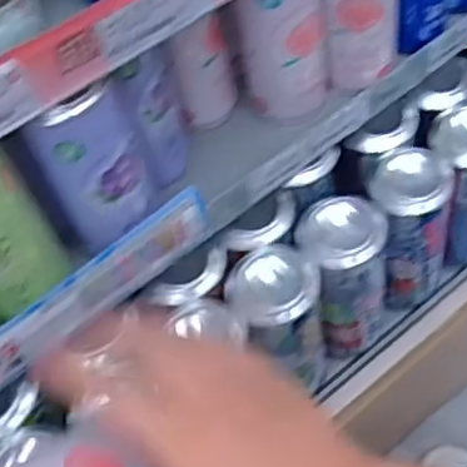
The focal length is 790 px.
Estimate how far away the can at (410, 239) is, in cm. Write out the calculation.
Opposite edges: (400, 148), (426, 299)
Physical size ≈ 12.9 cm
Size in the image = √((426 − 400)² + (299 − 148)²) = 153 px
Distance = focal length × physical size / size in the image = 790 × 12.9 / 153 = 66.6 cm
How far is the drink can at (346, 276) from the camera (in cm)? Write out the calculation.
Opposite edges: (322, 200), (366, 348)
Physical size ≈ 12.4 cm
Size in the image = √((366 − 322)² + (348 − 200)²) = 154 px
Distance = focal length × physical size / size in the image = 790 × 12.4 / 154 = 63.6 cm
